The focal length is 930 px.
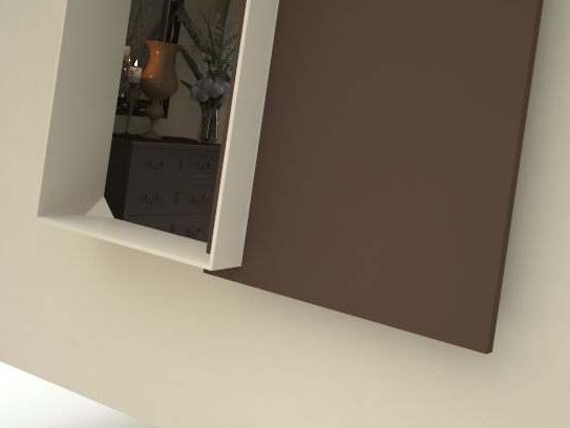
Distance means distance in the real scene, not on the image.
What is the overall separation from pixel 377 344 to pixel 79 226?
1.10 metres

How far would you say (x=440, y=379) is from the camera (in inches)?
106

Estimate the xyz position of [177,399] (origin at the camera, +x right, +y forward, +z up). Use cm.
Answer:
(-36, 328, -62)

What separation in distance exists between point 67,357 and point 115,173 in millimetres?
1407

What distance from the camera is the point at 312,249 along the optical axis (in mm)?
2780

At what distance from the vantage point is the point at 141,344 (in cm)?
338

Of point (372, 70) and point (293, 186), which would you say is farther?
point (293, 186)

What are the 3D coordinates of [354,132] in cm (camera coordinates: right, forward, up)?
(20, 268, 24)

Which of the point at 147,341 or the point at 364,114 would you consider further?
the point at 147,341

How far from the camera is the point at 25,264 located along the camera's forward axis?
3743 millimetres

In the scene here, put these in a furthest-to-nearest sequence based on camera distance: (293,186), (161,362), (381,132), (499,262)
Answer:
(161,362) → (293,186) → (381,132) → (499,262)

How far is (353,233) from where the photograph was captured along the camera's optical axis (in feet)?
8.84

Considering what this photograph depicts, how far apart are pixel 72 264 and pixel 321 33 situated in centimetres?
142

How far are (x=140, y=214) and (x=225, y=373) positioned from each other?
187 centimetres

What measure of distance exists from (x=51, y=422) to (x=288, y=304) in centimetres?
270

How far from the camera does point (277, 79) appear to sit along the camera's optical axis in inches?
112

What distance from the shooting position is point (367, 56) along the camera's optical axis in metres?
2.65

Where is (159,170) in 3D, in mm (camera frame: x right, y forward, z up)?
(-652, 4913, 230)

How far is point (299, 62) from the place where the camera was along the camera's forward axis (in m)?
2.79

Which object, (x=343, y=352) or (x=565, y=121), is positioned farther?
(x=343, y=352)

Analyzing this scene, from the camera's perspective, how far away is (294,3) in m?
2.80

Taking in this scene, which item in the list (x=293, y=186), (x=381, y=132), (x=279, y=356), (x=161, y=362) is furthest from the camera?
(x=161, y=362)

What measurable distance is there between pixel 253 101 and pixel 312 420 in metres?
1.00
